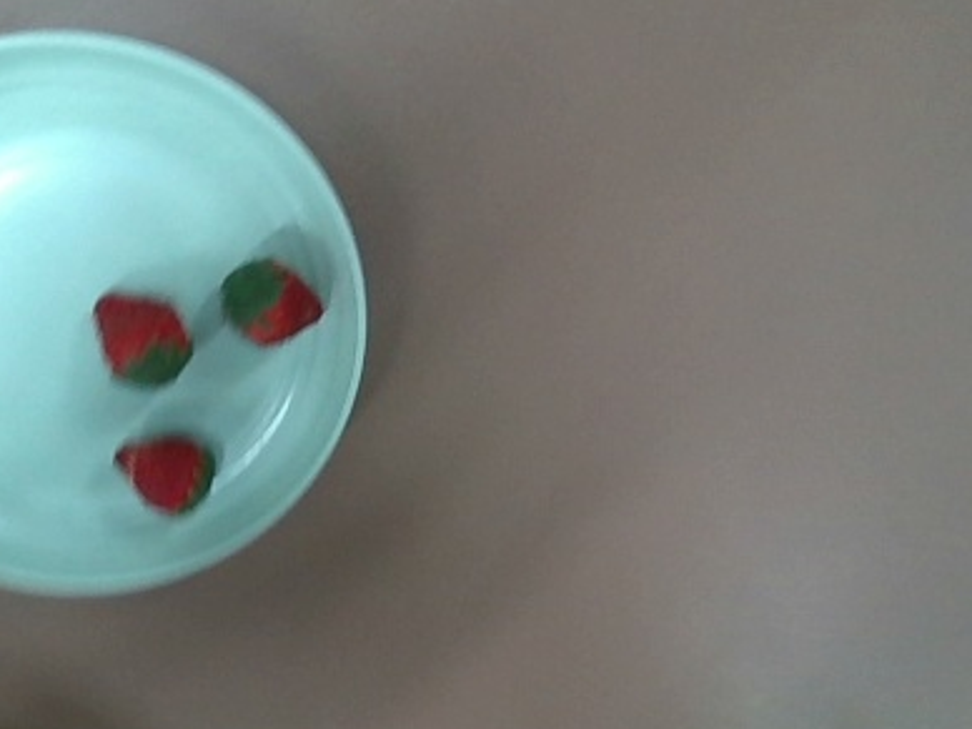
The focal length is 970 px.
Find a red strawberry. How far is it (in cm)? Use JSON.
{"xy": [269, 299], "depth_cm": 35.2}
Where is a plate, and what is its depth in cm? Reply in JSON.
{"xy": [28, 174], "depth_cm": 33.5}
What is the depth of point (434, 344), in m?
0.403
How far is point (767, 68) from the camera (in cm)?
40.5
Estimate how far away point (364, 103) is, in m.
0.364
